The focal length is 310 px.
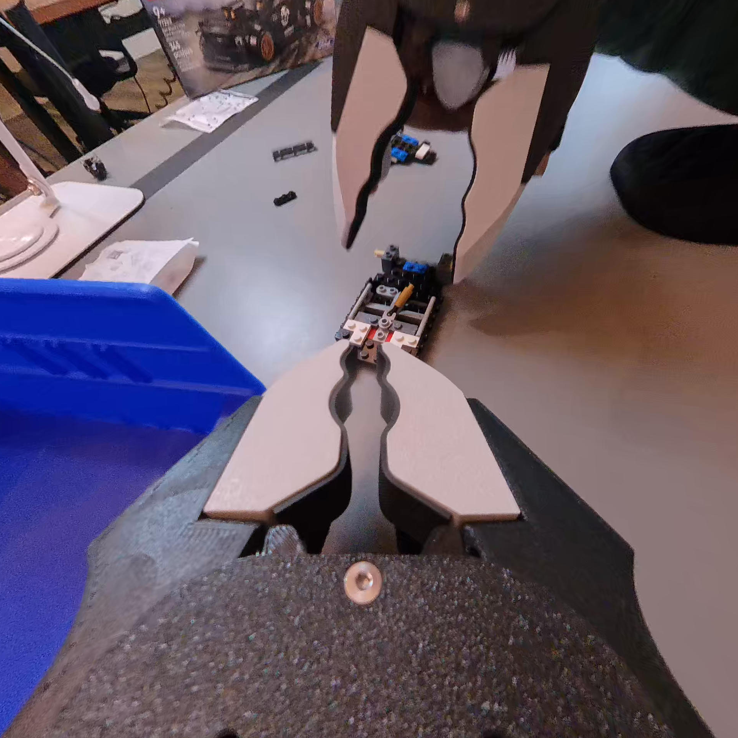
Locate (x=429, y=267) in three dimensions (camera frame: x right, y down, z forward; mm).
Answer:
(43, -71, 218)

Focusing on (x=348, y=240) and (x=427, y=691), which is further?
(x=348, y=240)

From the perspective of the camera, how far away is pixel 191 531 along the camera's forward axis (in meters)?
0.059

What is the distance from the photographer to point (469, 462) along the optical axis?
2.91 inches

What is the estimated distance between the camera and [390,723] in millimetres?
37

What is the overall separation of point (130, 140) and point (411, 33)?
0.493m

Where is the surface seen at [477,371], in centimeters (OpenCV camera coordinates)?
(6.4, 0.2, 18.1)

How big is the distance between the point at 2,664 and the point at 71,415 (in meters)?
0.117

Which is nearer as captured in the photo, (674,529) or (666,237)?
(674,529)

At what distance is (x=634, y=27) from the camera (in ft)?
0.550

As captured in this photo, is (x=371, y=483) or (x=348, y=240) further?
(x=348, y=240)

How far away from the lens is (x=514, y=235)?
0.780ft

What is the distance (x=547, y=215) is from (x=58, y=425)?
37.2 cm

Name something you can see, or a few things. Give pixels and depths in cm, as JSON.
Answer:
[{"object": "paper packet", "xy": [139, 258], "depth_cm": 26.7}, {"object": "grey table", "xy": [579, 399], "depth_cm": 16.5}, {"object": "small blue-black sub-build", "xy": [409, 149], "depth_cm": 30.9}, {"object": "printed box", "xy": [239, 42], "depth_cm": 46.6}, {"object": "blue bin", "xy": [99, 359], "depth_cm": 13.1}, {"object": "small brick car chassis", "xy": [393, 307], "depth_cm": 19.9}]

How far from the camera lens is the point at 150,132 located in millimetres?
443

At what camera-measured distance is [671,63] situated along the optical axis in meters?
0.182

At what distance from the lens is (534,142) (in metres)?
0.135

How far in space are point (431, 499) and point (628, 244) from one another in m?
0.255
